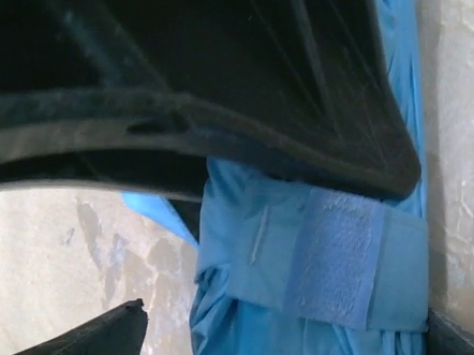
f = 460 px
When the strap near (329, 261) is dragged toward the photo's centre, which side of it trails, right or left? Right
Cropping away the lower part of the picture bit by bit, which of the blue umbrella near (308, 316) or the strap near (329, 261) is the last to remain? The strap
